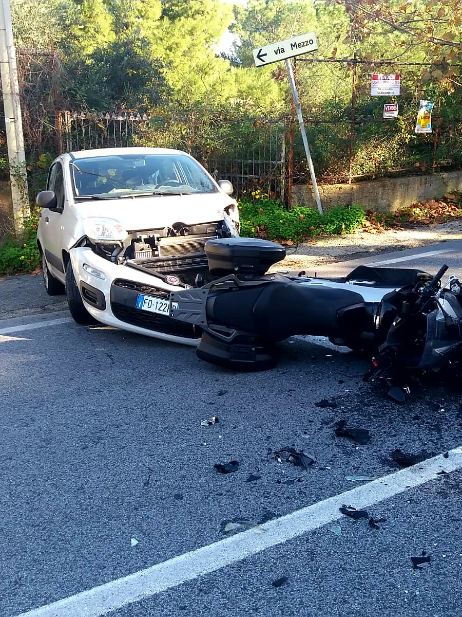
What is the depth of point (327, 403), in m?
4.727
